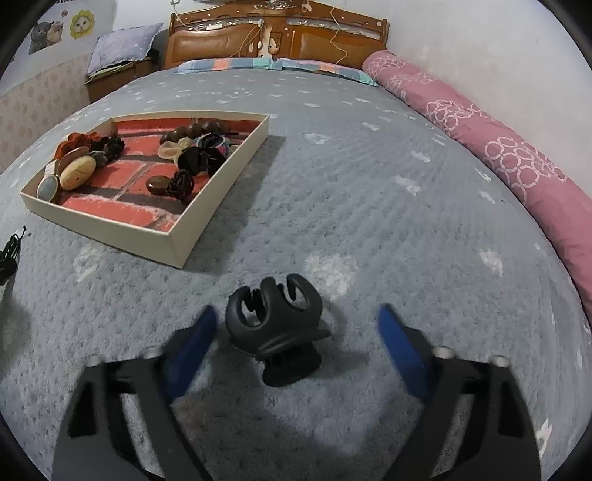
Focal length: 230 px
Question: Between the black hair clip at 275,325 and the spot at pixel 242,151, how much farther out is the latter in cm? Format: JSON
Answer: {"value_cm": 11.8}

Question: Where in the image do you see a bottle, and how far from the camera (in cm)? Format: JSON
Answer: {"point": null, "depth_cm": null}

